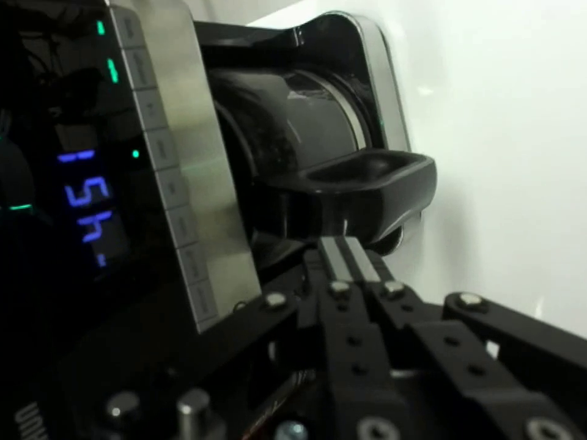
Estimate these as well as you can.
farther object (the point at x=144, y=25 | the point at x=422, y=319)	The point at x=144, y=25.
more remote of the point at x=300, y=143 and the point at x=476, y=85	The point at x=476, y=85.
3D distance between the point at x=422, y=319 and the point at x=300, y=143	19.9 centimetres.
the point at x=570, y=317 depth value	36.5 centimetres.
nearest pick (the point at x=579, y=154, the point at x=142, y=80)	The point at x=142, y=80.
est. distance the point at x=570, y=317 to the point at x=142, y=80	35.6 centimetres.
